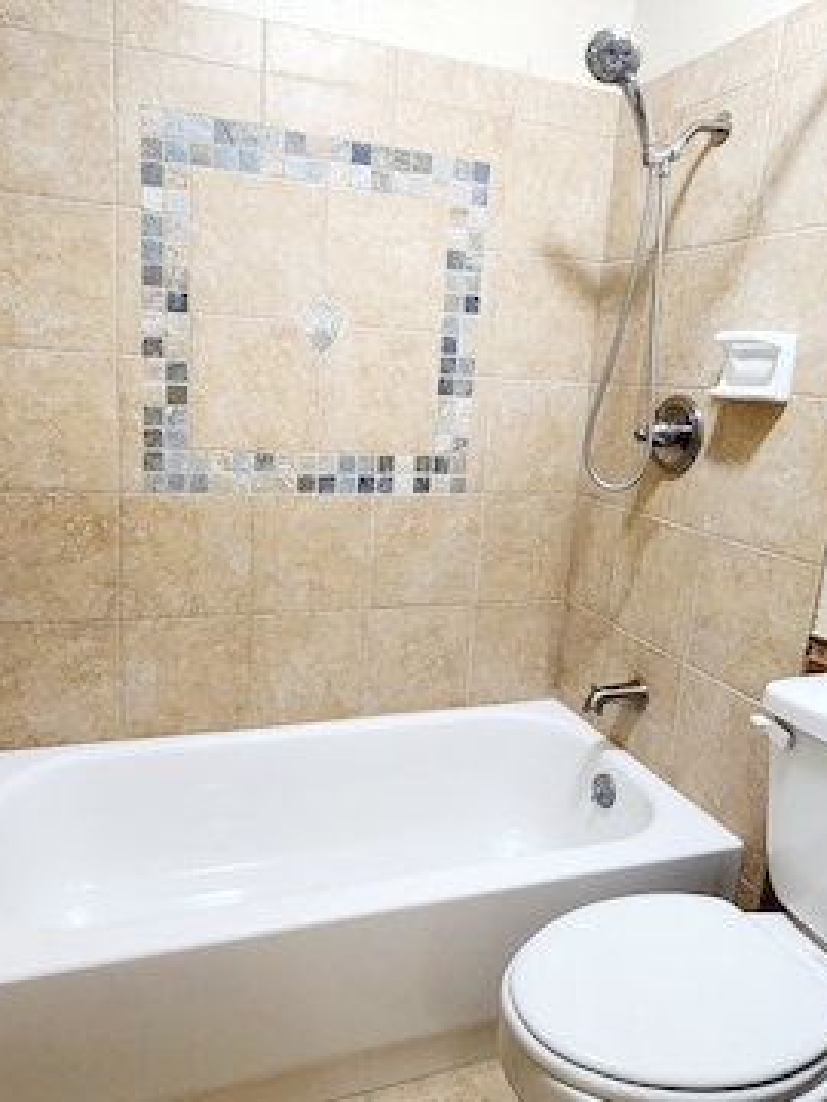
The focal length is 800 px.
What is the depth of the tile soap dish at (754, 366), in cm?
144.1
